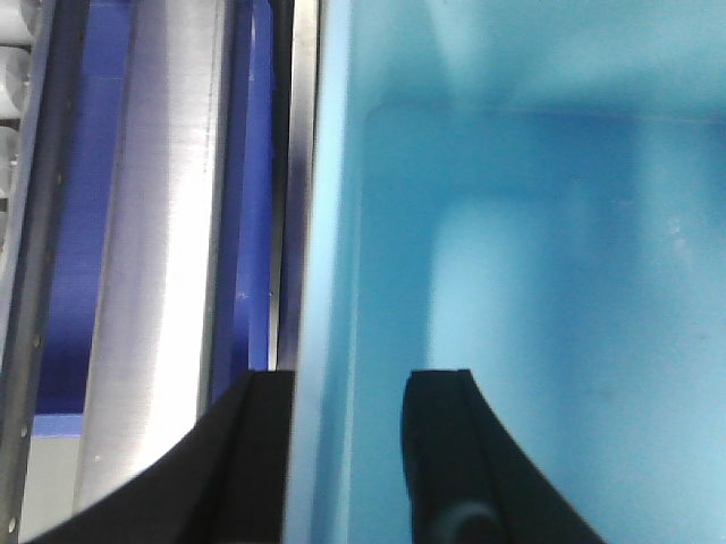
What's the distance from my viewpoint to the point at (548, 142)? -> 8.1 in
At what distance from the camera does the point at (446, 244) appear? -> 7.9 in
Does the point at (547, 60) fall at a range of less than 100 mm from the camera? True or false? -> False
